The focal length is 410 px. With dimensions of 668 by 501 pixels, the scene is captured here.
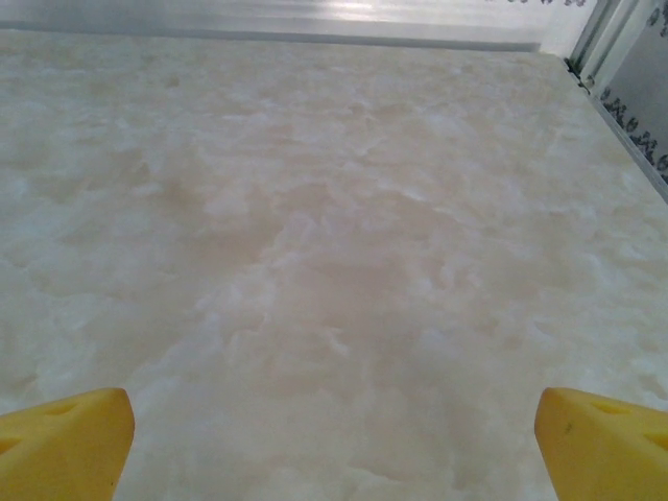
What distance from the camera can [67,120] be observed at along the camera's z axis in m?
0.305

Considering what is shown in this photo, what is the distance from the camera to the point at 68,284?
8.59 inches

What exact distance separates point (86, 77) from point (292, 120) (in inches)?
7.22

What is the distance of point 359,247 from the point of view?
246 mm

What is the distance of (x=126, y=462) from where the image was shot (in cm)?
16.8

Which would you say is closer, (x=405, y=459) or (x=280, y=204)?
(x=405, y=459)

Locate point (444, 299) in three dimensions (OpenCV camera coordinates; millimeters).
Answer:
(61, 24, 227)

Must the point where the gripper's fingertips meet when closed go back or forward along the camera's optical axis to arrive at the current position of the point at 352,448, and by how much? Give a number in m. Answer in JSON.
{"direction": "forward", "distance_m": 0.083}

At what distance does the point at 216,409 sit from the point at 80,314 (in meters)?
0.089

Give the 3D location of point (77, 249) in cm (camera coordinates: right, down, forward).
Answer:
(-14.7, -0.3, 23.3)

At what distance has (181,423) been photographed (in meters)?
0.179

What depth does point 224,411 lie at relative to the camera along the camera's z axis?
0.183 metres

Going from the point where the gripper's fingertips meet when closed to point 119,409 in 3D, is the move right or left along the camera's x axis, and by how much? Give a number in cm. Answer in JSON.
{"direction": "left", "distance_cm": 4.7}

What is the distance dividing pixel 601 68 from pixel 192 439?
517 mm

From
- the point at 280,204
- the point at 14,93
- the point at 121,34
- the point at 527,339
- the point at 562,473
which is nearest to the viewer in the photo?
the point at 562,473

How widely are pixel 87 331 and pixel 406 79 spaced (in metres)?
0.320

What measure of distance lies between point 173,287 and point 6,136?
0.631 feet

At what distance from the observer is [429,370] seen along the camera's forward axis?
0.659ft

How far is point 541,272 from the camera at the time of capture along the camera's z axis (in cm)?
24.3

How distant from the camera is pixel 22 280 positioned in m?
0.218

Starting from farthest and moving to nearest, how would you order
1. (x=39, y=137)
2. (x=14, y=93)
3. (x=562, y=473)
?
1. (x=14, y=93)
2. (x=39, y=137)
3. (x=562, y=473)

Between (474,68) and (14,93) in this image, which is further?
(474,68)

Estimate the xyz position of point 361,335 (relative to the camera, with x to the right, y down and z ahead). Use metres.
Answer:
(0.014, 0.041, 0.210)

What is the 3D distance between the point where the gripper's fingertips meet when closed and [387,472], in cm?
9.9

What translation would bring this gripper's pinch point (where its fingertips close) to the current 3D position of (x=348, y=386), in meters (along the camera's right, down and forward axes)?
(0.006, 0.027, 0.100)

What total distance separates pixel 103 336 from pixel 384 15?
396mm

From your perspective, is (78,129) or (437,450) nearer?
(437,450)
